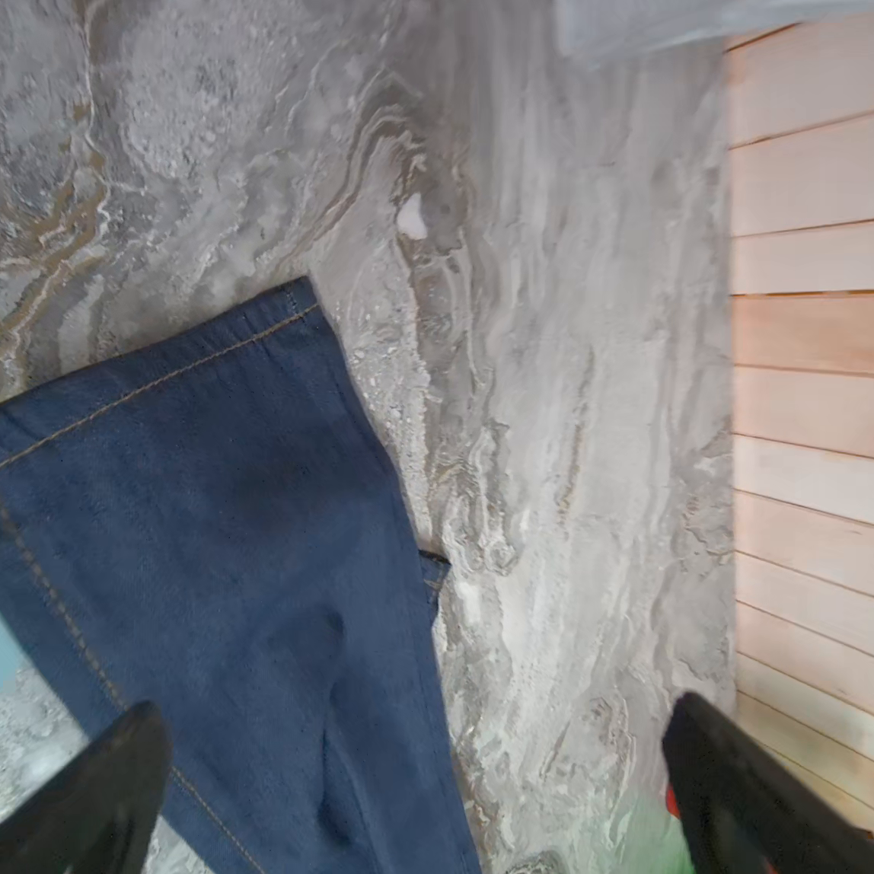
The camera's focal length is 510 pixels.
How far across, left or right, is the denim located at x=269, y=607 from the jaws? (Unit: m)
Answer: 0.069 metres to the left
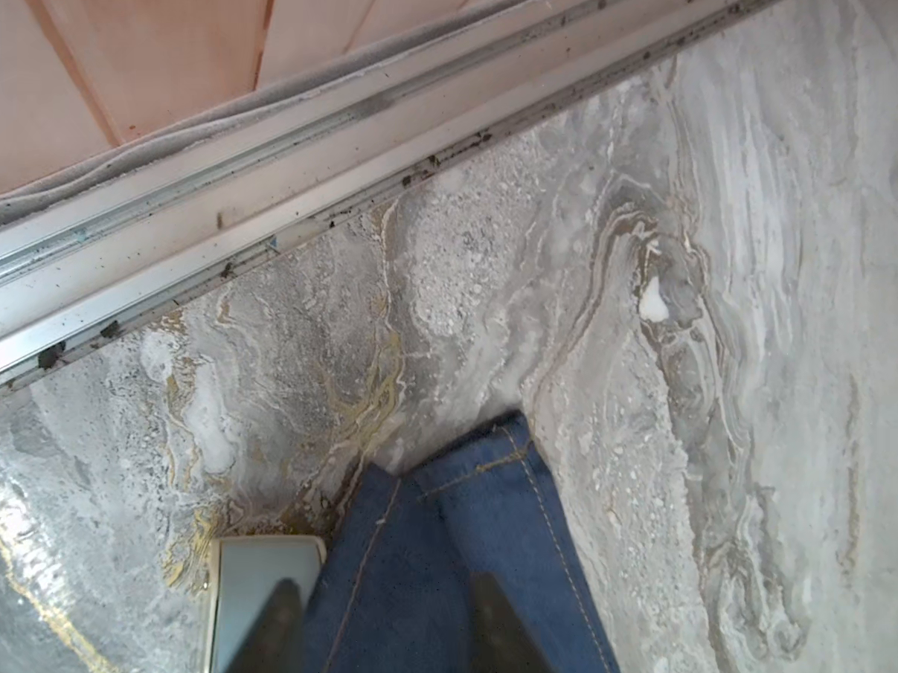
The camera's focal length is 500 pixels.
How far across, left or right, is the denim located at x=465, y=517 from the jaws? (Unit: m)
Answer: 0.035 metres to the right
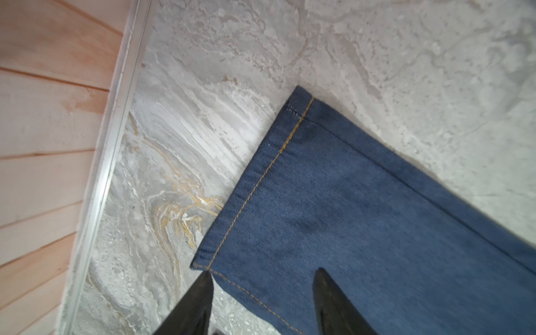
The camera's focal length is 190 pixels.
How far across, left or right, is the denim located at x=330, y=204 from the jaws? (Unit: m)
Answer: 0.049 metres to the right
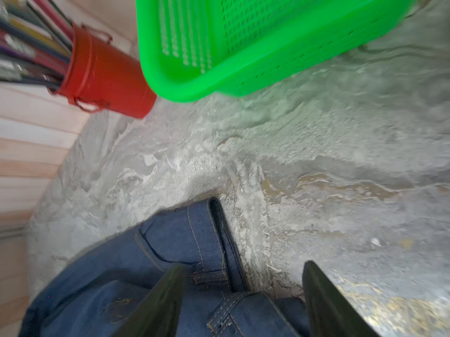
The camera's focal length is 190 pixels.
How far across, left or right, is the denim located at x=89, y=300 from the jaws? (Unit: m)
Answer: 0.260 metres to the left
